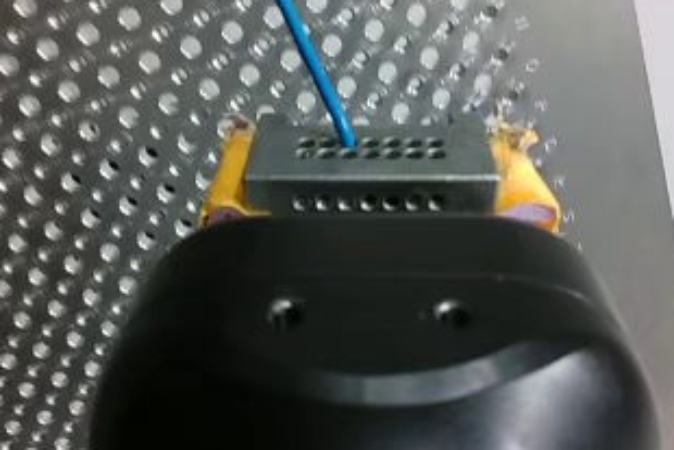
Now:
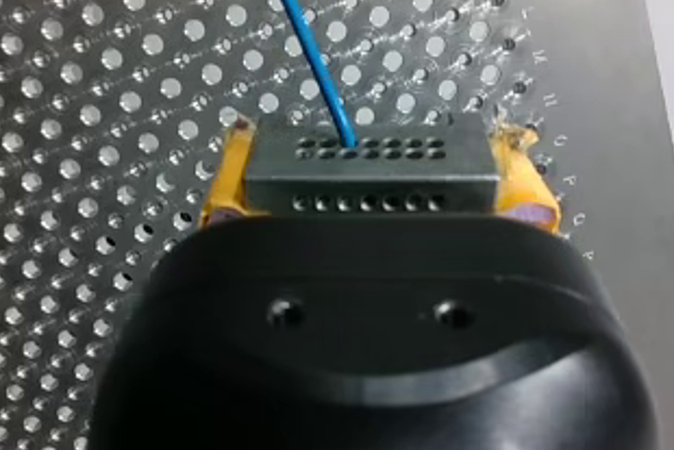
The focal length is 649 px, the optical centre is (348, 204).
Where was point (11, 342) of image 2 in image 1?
[1, 313]
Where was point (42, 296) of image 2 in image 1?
[30, 268]
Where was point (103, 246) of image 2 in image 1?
[88, 219]
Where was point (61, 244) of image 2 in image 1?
[46, 217]
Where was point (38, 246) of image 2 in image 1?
[22, 221]
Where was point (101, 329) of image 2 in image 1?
[90, 298]
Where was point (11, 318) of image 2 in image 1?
[0, 290]
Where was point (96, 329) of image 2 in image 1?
[85, 298]
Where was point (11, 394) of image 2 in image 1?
[5, 364]
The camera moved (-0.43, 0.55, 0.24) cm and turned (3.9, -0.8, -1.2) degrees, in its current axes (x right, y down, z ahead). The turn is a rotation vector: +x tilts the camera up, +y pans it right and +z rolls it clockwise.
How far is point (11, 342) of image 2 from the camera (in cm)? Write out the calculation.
Match in image 1: (1, 313)
Lens distortion: small
Corrected for the turn = (1, 313) rotated by (-3.9, 0.8, 1.2) degrees = (5, 351)
Parallax in y = 351 - 342 = 9 px, too small to triangulate
Depth by eye ≈ 33.8 cm
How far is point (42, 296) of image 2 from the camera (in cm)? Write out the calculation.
Match in image 1: (30, 268)
Lens distortion: small
Corrected for the turn = (30, 268) rotated by (-3.9, 0.8, 1.2) degrees = (37, 306)
Parallax in y = 306 - 296 = 10 px
Pixels from centre = 306 - 204 = 102 px
Depth = (focal length · move down - pixels from centre · move ahead) / parallax = (649 · 0.55 - 102 · 0.24) / 10 = (356.95 - 24.48) / 10 = 332.47 / 10 = 33.2 cm
